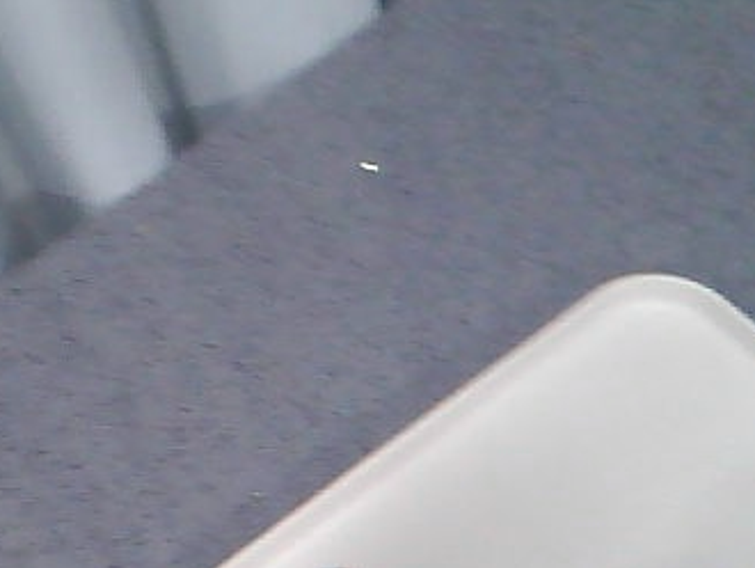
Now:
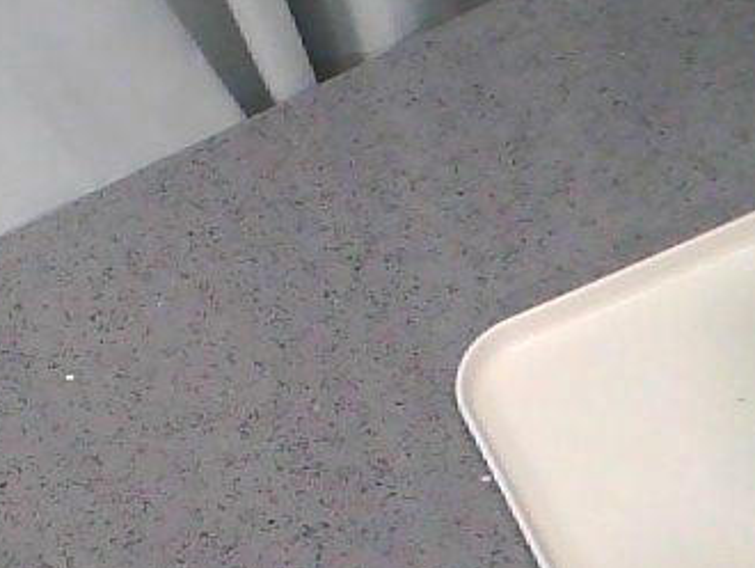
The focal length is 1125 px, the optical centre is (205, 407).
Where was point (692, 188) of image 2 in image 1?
[300, 439]
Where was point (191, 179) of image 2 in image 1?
out of view
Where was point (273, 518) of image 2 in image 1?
out of view
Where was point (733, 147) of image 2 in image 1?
[331, 388]
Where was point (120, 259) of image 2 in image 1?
out of view
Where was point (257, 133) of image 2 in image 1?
out of view
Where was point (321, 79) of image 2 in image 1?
out of view
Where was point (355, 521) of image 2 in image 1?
out of view
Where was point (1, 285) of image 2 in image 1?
out of view
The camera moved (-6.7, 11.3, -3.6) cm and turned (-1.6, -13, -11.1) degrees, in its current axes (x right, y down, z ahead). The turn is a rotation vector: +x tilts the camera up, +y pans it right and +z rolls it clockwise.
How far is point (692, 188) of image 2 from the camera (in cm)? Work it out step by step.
Same point in image 1: (300, 439)
Lens distortion: small
Without the rotation = (300, 439) rotated by (1.6, 13, 11.1) degrees = (560, 452)
Shift in y = 452 - 188 = 264 px
Pixels from centre = 452 - 407 = 45 px
Depth = (focal length × move down - pixels from centre × move ahead) / shift = (1125 × 11.3 - 45 × (-3.6)) / 264 = (12712.5 - (-162)) / 264 = 12874.5 / 264 = 48.8 cm
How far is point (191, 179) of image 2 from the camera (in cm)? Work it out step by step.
Same point in image 1: out of view, so can't triangulate
Depth by eye ≈ 59.8 cm
